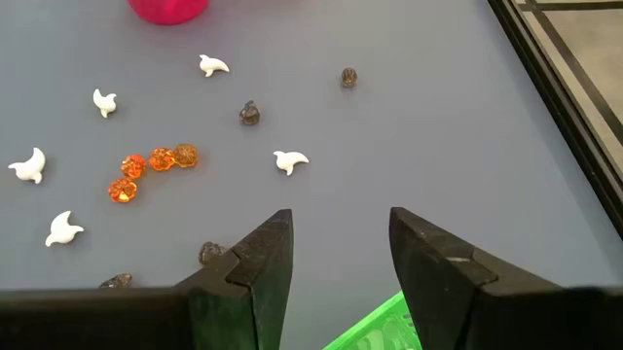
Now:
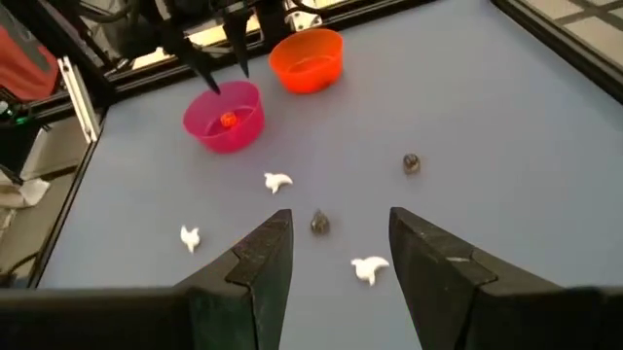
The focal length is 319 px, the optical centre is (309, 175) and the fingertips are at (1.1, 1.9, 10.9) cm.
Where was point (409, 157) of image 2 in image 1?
[348, 72]
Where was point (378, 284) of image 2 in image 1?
[295, 175]
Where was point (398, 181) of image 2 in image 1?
[333, 94]
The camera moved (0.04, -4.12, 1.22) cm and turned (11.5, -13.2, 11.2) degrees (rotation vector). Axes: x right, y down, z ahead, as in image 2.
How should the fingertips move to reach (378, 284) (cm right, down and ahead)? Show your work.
In image 1: (295, 175)
Lens distortion: small
Without the rotation = (295, 175) rotated by (-11.5, 13.2, -11.2) degrees = (376, 236)
Disparity in y = 236 − 284 = -48 px
Pixels from centre = 236 − 175 = 61 px
Depth = (focal length × move down − pixels from centre × move ahead) / disparity = (319 × (-4.12) − 61 × 1.22) / (-48) = (-1314.28 − 74.42) / (-48) = -1388.7 / (-48) = 28.9 cm
Right of the camera = (x − centre x) × depth / focal length = (378 − 309) × 28.9 / 319 = 6.3 cm
Down from the camera = (y − centre y) × depth / focal length = (284 − 175) × 28.9 / 319 = 9.9 cm
Offset = (right, down, depth) − fingertips = (6.3, 9.9, 28.9) − (1.1, 1.9, 10.9) = (5.2, 8.0, 18.0) cm
Would closing now pinch that exact spot? no
